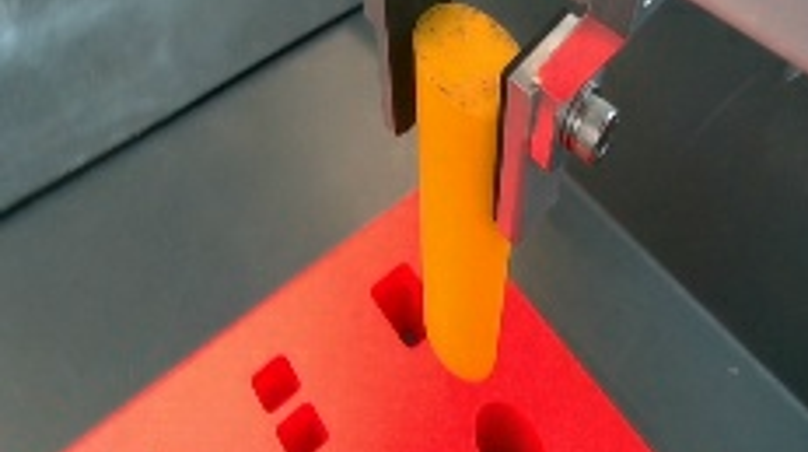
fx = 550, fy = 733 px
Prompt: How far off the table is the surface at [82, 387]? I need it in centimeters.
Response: 0.0cm.

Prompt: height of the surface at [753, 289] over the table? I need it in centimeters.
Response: 2.9cm.

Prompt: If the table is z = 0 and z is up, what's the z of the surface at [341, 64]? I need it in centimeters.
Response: 0.0cm.

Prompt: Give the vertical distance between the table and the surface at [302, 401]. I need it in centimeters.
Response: 4.9cm.

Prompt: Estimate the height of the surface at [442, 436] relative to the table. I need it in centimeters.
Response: 4.9cm.

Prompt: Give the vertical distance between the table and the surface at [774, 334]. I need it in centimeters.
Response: 1.8cm.

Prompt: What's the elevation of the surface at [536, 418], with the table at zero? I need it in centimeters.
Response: 4.9cm.

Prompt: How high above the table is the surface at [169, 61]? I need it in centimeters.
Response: 2.2cm.

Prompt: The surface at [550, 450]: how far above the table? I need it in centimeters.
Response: 4.9cm.

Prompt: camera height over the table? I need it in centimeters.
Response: 27.8cm.

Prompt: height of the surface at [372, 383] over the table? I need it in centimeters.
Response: 4.9cm.

